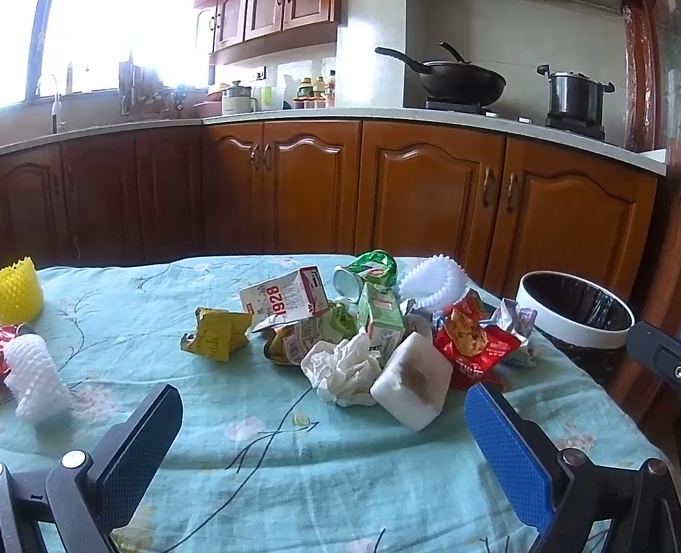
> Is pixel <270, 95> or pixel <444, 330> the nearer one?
Pixel <444, 330>
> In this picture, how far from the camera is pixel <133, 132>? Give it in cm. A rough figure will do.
121 centimetres
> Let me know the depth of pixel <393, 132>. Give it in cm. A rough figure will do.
99 centimetres
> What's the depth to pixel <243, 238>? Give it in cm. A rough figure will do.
151 centimetres
